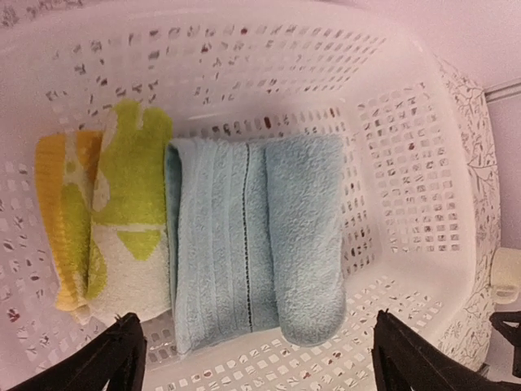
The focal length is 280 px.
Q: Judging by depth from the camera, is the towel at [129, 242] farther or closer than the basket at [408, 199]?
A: Closer.
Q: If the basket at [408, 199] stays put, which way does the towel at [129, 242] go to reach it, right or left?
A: Right.
